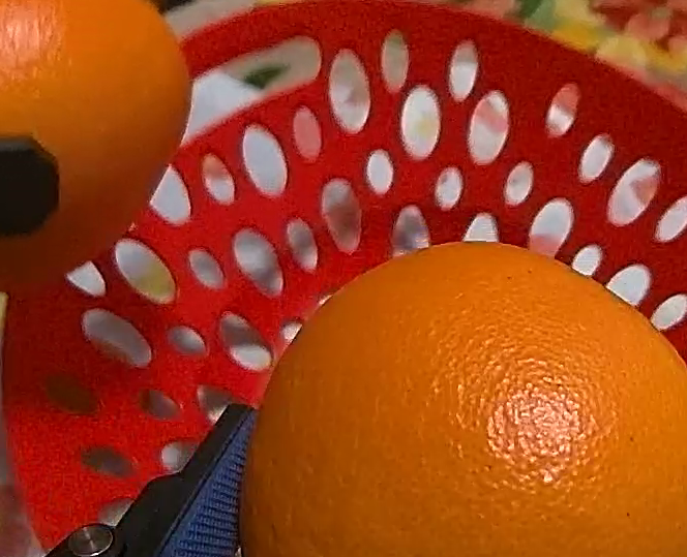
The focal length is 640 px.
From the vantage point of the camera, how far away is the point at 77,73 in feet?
0.35

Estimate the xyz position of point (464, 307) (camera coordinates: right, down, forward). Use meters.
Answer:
(0.017, 0.004, 0.087)

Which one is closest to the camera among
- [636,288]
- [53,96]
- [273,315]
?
[53,96]

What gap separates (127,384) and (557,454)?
0.15 metres

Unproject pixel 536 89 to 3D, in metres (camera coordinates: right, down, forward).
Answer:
(0.070, -0.071, 0.221)

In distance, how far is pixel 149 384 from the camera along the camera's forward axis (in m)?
0.20

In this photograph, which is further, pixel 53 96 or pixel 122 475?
pixel 122 475

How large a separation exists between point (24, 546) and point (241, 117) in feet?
0.62

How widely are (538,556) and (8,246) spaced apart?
11.0 cm

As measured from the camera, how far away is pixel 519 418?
0.07 meters

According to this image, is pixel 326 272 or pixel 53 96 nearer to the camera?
pixel 53 96

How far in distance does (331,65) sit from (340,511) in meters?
0.19

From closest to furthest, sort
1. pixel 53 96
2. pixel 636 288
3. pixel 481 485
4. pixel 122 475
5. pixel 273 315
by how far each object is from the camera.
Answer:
pixel 481 485
pixel 53 96
pixel 122 475
pixel 636 288
pixel 273 315

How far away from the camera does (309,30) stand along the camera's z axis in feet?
0.73

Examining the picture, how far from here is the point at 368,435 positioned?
8.1 centimetres

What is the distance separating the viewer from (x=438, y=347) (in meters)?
0.08

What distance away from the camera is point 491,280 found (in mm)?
91

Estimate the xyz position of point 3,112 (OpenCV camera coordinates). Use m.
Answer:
(-0.063, -0.028, 0.102)

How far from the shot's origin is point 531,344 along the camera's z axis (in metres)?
0.08

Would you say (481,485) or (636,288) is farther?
(636,288)

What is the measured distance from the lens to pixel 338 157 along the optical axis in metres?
0.24

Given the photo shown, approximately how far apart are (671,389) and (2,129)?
0.12 m

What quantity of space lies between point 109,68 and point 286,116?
4.93 inches
